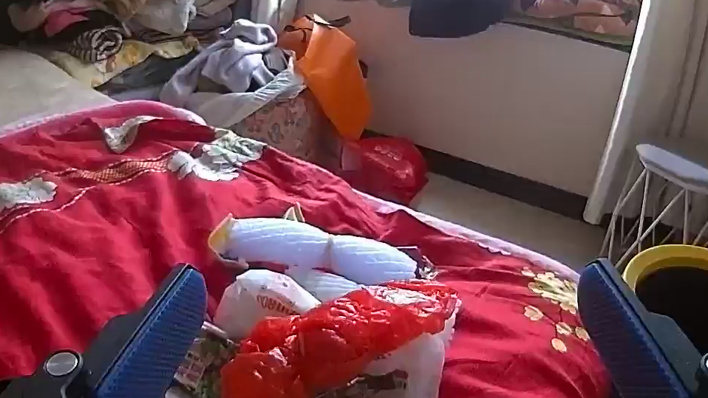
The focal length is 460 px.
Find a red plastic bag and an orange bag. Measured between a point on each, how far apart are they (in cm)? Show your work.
Red plastic bag: pixel (387, 167), depth: about 160.7 cm
Orange bag: pixel (326, 55), depth: about 157.9 cm
Difference across the image: about 45.4 cm
Depth difference = 160.7 - 157.9 = 2.8 cm
Distance = sqrt(difference across the image^2 + depth difference^2) = sqrt(45.4^2 + 2.8^2) = 45.5 cm
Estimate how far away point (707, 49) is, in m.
1.127
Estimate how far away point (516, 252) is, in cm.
49.9
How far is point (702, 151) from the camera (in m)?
1.139
